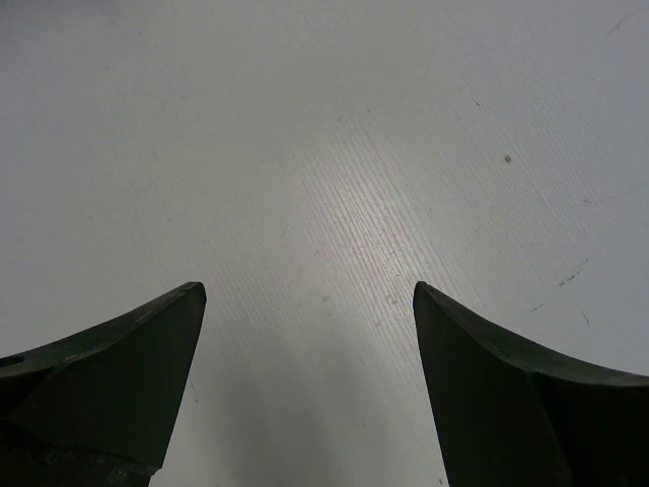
Measured point to point, the surface at x=132, y=281 and the surface at x=564, y=225 are 36.9 centimeters apart.
From the surface at x=362, y=317 to the surface at x=202, y=279 it is 13.8 centimeters.
distance from the surface at x=552, y=125 to the surface at x=159, y=101 is roughly 35.3 centimeters
Seen from the camera, the surface at x=159, y=101 lies at a depth of 36.3 centimeters.
